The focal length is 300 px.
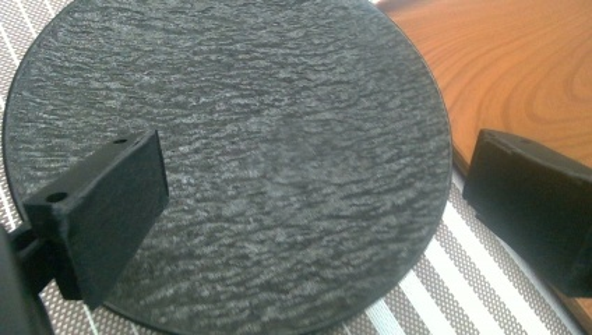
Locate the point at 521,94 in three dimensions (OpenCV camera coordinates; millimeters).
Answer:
(160, -52, 214)

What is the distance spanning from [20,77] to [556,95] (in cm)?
32.4

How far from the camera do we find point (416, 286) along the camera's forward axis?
153 millimetres

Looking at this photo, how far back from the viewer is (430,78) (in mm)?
175

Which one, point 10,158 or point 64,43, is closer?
point 10,158

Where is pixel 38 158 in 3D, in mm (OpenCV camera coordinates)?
(-105, -4, 123)

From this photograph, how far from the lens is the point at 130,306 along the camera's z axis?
0.355 ft

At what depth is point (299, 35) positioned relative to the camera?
0.608ft

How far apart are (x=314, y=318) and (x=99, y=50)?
0.160 m

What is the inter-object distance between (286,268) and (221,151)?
0.210 feet

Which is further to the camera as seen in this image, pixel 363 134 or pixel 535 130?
pixel 535 130

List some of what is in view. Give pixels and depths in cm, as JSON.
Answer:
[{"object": "plate", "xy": [243, 161], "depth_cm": 14.9}, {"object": "tray", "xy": [517, 63], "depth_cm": 22.6}]

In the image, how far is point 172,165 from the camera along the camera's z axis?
0.141 m

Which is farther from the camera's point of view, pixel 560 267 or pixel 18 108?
pixel 18 108

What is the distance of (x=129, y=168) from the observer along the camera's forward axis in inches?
2.77

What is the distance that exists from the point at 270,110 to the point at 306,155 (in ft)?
0.105

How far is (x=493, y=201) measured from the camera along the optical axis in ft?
0.268

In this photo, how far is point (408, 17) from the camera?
0.223m
